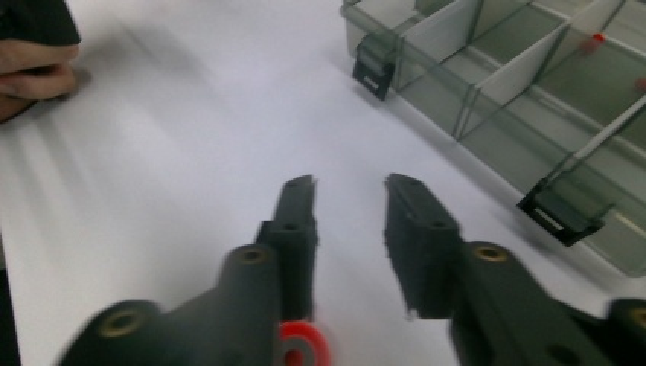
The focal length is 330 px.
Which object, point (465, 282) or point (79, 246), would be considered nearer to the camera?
point (465, 282)

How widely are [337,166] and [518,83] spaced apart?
10.7cm

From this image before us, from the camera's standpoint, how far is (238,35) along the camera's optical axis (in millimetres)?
254

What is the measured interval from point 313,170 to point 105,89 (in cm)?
17.8

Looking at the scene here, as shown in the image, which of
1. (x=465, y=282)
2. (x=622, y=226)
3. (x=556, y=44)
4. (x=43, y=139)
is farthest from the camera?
(x=43, y=139)

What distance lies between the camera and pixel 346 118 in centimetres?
20.3

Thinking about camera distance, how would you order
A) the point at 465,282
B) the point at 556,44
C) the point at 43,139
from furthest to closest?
the point at 43,139
the point at 556,44
the point at 465,282

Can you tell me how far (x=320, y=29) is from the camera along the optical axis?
24.4 cm

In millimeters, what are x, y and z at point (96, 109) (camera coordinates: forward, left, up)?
(237, 162, 54)

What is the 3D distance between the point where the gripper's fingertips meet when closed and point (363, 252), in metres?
0.06

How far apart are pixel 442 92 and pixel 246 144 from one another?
0.12 metres

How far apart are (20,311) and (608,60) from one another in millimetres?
317

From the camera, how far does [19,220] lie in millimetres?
200

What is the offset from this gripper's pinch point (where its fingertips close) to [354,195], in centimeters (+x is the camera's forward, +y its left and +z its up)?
(6.5, -0.8, 0.2)

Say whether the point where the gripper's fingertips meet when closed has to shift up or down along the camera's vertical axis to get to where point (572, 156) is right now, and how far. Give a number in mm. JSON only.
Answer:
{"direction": "up", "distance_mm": 19}

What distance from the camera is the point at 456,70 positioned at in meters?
0.21

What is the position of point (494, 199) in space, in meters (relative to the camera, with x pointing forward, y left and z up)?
(0.166, -0.087, -0.008)

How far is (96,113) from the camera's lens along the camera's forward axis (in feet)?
0.77

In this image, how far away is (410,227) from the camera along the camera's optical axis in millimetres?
78

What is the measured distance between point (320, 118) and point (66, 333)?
0.18 m

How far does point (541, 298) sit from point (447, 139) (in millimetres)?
141

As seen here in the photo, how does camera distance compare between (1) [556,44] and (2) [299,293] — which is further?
(1) [556,44]

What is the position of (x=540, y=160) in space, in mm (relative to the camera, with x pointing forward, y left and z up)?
(138, -92, 10)

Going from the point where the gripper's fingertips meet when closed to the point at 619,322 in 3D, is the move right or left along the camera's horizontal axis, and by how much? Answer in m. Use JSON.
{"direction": "right", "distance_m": 0.040}

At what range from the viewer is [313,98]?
214 mm

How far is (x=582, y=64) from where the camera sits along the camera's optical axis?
0.16 m

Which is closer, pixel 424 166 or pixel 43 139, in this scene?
pixel 424 166
